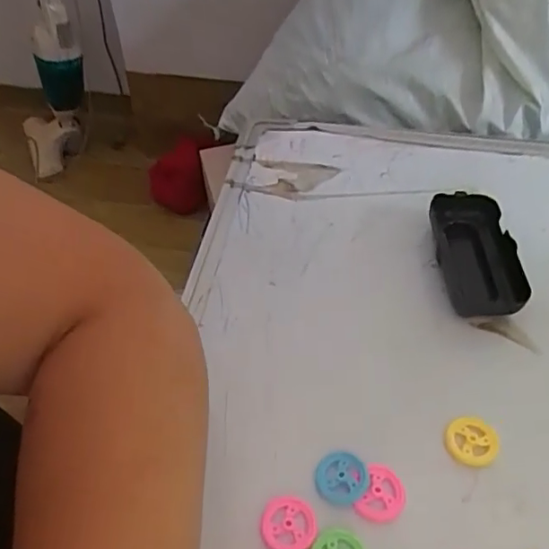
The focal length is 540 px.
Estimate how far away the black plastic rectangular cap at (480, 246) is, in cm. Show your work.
Edge pixels: (458, 191), (499, 316)
True size ≈ 9.9 cm
Size in the image = sqrt((499 - 458)^2 + (316 - 191)^2) = 132 px
Distance = focal length * true size / size in the image = 540 * 9.9 / 132 = 40.5 cm
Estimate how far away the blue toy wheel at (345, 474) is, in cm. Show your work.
Edge pixels: (341, 450), (341, 505)
True size ≈ 3.1 cm
Size in the image = 505 - 450 = 55 px
Distance = focal length * true size / size in the image = 540 * 3.1 / 55 = 30.4 cm
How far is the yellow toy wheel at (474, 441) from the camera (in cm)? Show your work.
Edge pixels: (444, 441), (499, 442)
True size ≈ 3.2 cm
Size in the image = sqrt((499 - 444)^2 + (442 - 441)^2) = 55 px
Distance = focal length * true size / size in the image = 540 * 3.2 / 55 = 31.4 cm
